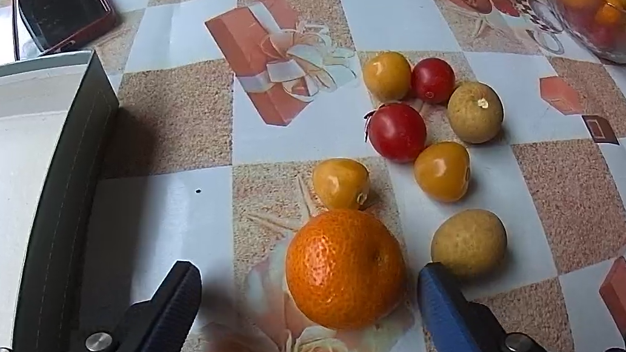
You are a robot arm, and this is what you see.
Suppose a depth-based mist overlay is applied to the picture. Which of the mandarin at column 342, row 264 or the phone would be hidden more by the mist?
the phone
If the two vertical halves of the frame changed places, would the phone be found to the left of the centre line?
no
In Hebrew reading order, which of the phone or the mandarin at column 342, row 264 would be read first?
the mandarin
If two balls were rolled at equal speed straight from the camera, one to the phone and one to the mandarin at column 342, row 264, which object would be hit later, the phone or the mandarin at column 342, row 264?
the phone
